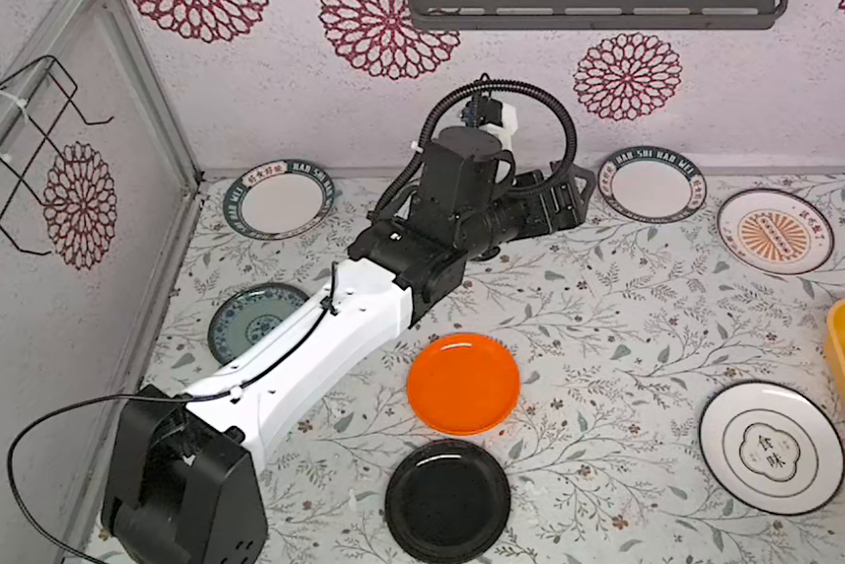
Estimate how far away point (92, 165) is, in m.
1.010
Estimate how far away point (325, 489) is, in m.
0.897
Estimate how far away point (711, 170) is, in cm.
125.3
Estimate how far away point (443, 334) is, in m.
1.041
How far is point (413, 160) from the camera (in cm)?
62.5
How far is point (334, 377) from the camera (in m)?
0.492
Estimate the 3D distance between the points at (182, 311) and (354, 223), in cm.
28.7
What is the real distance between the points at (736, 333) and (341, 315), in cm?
68.5
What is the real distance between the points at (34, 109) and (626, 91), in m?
0.821
